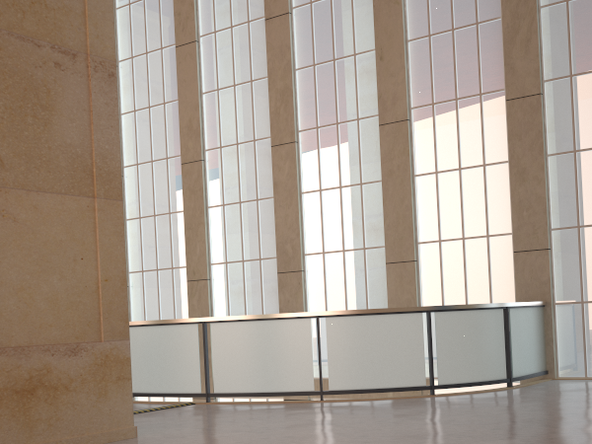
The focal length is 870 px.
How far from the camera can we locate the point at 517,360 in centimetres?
1847

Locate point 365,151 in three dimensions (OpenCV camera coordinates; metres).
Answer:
(1.77, -1.79, 23.07)

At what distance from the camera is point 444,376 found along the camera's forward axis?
679 inches

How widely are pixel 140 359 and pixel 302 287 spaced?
635 centimetres

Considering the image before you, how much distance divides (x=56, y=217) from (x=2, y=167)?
41.8 inches

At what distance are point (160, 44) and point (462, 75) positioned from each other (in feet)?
32.6

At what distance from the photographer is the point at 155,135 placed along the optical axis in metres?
27.1

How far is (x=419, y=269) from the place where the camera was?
2197cm

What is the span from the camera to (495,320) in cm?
1803

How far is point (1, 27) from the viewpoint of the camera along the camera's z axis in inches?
451

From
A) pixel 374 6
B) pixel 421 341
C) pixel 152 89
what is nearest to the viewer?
pixel 421 341

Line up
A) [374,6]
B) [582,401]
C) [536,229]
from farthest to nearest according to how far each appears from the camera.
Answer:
[374,6] > [536,229] > [582,401]

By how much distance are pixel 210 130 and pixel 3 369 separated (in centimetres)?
1589

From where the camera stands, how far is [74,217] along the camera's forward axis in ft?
39.8

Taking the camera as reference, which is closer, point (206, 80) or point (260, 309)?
point (260, 309)

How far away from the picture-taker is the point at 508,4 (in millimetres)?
21136

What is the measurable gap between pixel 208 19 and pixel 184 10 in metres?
0.91

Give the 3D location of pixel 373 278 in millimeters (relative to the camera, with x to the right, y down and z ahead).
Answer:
(1985, 1470, 22663)

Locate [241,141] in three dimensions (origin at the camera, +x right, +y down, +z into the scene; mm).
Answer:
(-1577, -2273, 25271)

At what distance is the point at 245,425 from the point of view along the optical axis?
13.5m

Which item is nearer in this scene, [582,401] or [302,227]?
[582,401]

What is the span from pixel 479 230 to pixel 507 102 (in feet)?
9.83

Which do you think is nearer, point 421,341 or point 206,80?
point 421,341
